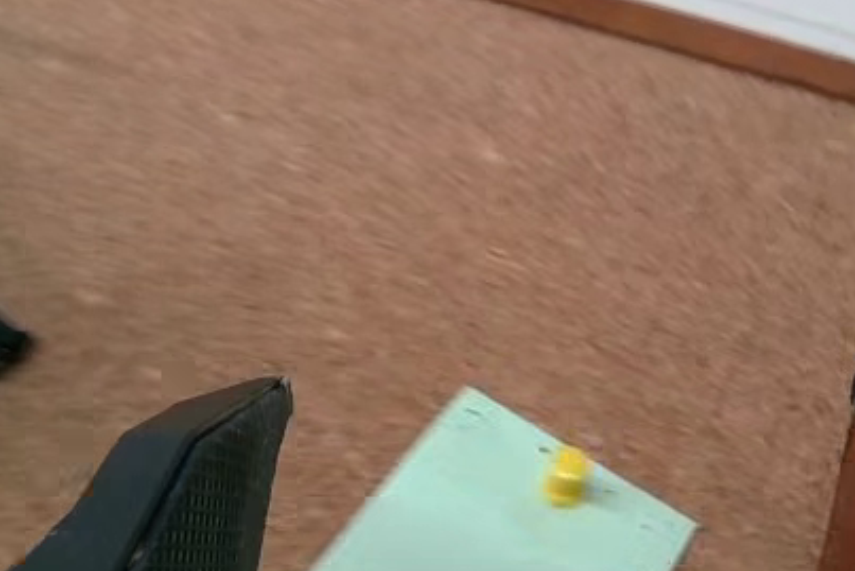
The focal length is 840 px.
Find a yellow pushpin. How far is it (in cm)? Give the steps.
Pixel: (569, 474)
Endpoints: (556, 506), (578, 451)
Apparent span = √((578 - 556)² + (506 - 451)²) = 59 px
Physical span ≈ 1.1 cm
Distance = focal length × physical span / apparent span = 840 × 1.1 / 59 = 15.7 cm
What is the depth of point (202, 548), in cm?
7.6
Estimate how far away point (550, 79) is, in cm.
22.3
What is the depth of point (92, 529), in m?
0.067
